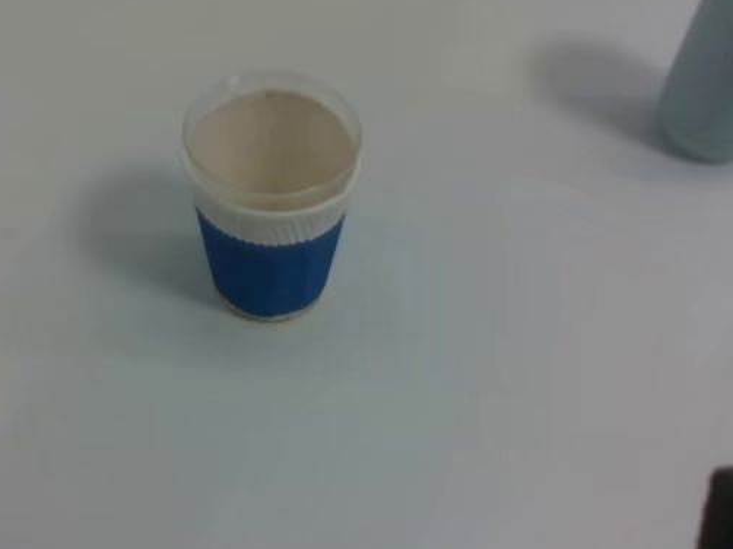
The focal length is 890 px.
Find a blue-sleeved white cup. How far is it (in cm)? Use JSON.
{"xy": [273, 139], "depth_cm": 38.2}
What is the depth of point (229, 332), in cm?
42.2
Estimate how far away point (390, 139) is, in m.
0.51
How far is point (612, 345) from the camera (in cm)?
41.8
